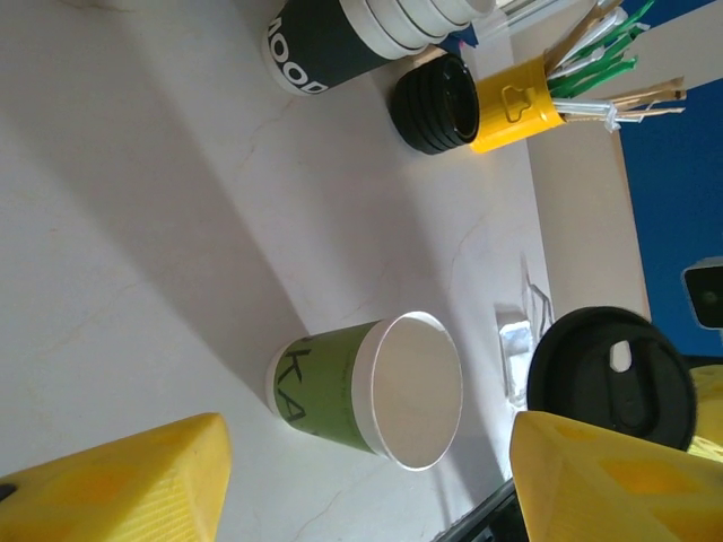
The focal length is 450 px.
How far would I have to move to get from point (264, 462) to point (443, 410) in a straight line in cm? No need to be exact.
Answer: Approximately 12cm.
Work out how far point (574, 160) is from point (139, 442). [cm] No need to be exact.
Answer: Approximately 80cm.
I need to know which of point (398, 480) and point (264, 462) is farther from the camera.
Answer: Point (398, 480).
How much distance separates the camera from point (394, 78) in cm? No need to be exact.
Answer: Approximately 48cm.
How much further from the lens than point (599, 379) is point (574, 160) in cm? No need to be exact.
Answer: Approximately 54cm.
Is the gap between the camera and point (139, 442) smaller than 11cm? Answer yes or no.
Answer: Yes.
